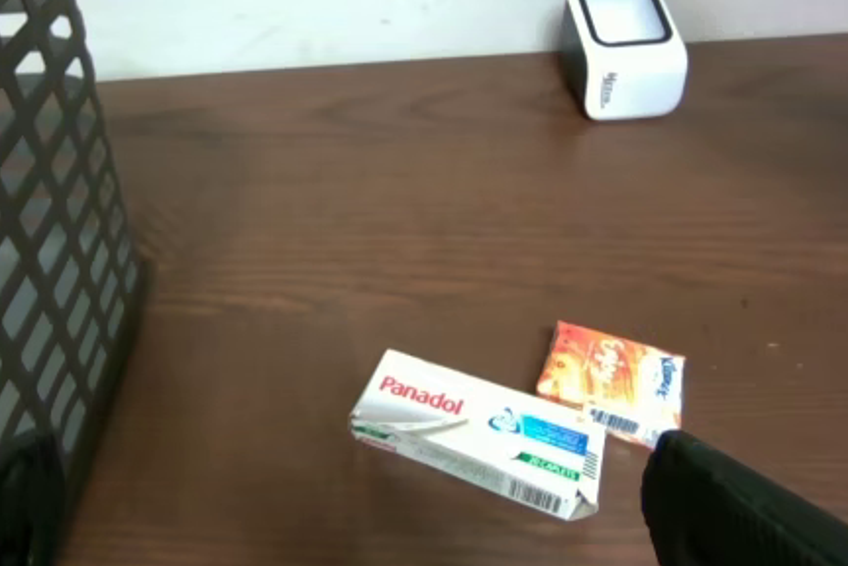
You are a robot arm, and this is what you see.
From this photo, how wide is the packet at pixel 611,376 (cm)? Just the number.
7.4

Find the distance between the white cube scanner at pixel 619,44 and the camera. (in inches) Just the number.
21.3

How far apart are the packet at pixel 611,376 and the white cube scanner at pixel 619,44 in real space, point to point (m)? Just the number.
0.320

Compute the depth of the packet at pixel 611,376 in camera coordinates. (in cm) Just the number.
35.0

